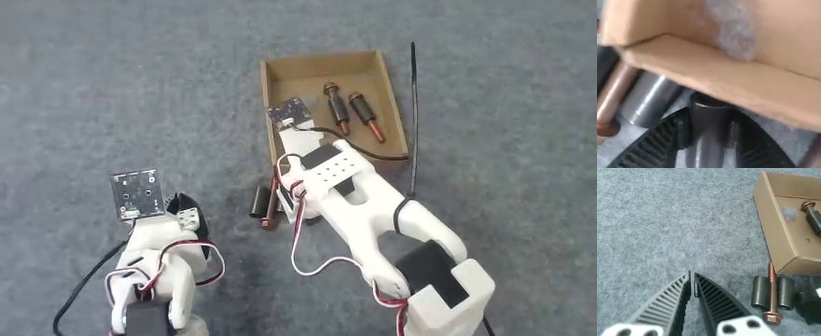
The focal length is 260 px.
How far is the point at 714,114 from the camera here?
4.40 inches

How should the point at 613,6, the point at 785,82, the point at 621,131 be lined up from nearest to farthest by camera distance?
the point at 613,6, the point at 785,82, the point at 621,131

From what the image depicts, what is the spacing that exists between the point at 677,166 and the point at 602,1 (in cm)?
8.9

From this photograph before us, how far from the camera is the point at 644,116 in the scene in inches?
4.72

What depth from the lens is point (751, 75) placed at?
9.5 centimetres

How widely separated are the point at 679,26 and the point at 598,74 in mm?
42

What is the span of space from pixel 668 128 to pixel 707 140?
19 millimetres

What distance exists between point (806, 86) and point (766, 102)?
0.102 ft

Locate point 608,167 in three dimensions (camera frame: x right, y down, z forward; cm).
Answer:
(-3.4, 2.9, 9.1)

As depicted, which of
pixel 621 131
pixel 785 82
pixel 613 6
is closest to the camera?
pixel 613 6

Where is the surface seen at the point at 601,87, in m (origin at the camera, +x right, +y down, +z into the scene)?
(-0.051, 0.002, 0.124)

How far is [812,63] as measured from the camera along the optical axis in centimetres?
11.2

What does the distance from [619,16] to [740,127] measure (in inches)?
2.70

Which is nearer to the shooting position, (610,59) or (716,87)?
(716,87)

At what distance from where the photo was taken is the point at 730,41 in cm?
10.6

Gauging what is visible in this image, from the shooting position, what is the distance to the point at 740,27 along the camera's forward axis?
0.106 meters

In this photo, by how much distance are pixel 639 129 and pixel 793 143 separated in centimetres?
7.8

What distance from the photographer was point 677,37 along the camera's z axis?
11.1 cm

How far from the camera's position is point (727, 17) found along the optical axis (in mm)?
107

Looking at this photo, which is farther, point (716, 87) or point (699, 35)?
point (699, 35)

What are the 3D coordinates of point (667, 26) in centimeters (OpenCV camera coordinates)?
(-1.8, -2.5, 11.0)

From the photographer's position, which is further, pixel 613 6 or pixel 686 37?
pixel 686 37

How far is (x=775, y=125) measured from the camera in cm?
12.6
